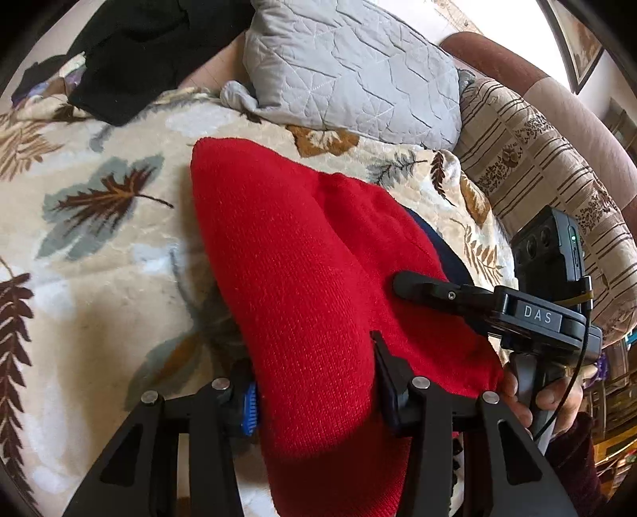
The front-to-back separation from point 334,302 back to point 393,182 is 25.7 centimeters.
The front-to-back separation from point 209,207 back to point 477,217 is 29.4 centimeters.
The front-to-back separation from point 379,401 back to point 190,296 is 7.4 centimeters.
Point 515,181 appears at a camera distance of 42.4 centimeters.
